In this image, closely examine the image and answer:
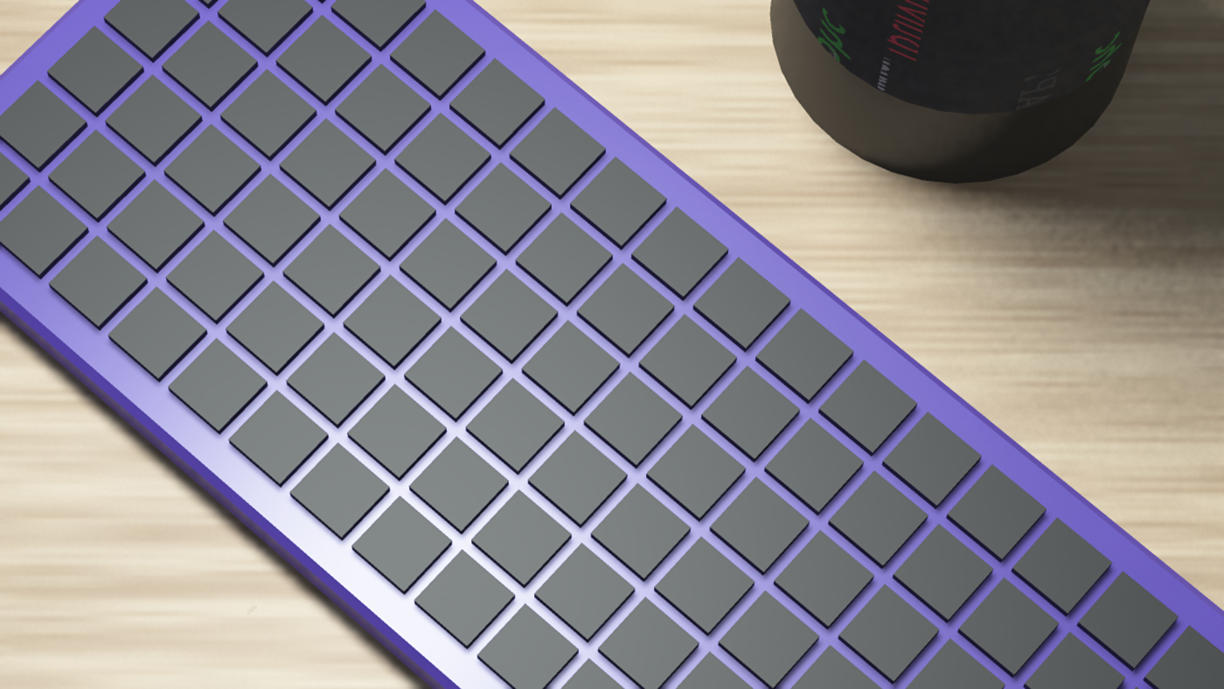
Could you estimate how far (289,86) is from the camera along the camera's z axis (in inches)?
33.87

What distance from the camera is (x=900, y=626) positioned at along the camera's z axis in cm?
81.3

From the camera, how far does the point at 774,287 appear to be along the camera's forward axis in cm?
84.1

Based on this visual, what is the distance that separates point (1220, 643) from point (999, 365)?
0.086 m

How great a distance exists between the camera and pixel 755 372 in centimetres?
83.4

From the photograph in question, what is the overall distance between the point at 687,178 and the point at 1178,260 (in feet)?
0.388

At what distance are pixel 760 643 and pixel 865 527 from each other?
0.119ft

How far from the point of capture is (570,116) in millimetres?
859

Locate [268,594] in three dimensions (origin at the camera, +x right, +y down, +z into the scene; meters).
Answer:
(-0.078, 0.057, 0.830)

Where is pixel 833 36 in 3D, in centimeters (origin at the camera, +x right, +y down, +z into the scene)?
(5.0, -7.0, 82.8)

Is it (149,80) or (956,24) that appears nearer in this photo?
(956,24)

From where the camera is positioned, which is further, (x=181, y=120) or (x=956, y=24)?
(x=181, y=120)

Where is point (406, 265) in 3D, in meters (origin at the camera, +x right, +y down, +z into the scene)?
(-0.048, -0.018, 0.841)

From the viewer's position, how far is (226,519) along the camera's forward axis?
837 millimetres

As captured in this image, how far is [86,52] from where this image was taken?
859 millimetres

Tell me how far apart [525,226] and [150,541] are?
0.370 feet

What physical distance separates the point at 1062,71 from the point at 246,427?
7.92 inches

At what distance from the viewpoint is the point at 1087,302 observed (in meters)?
0.860

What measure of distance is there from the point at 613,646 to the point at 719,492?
0.043 meters

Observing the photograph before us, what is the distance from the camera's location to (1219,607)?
821 mm
